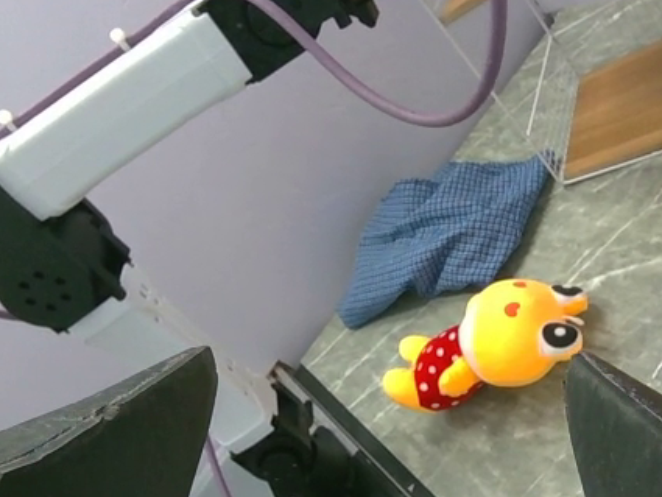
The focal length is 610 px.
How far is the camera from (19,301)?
46.8 centimetres

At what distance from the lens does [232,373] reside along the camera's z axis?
566 mm

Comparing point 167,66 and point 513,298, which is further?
point 513,298

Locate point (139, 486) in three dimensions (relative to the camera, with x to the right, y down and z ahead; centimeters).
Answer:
(-3.5, 4.3, 11.3)

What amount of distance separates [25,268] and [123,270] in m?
0.071

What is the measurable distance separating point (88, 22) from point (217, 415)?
1.607ft

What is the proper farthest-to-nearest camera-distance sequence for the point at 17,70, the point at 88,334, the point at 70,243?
the point at 17,70, the point at 88,334, the point at 70,243

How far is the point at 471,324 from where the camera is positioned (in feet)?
1.783

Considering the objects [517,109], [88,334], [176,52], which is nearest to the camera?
[176,52]

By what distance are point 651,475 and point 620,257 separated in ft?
1.769

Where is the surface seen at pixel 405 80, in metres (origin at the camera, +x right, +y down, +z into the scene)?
(0.114, -0.251, 0.929)

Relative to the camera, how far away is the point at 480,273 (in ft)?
2.207

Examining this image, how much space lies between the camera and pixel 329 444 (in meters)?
0.659

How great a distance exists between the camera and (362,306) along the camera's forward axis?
806mm

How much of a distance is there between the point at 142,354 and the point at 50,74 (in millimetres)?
409

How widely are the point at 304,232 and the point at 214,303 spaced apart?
6.37 inches

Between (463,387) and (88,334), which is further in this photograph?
(463,387)

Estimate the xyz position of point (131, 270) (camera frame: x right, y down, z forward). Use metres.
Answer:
(-0.160, 0.019, 0.518)

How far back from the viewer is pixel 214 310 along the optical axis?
0.879m

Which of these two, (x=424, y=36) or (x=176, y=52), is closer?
(x=176, y=52)

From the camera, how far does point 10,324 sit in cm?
78.0

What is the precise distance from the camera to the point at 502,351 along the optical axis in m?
0.512

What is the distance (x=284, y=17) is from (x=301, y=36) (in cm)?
1.5
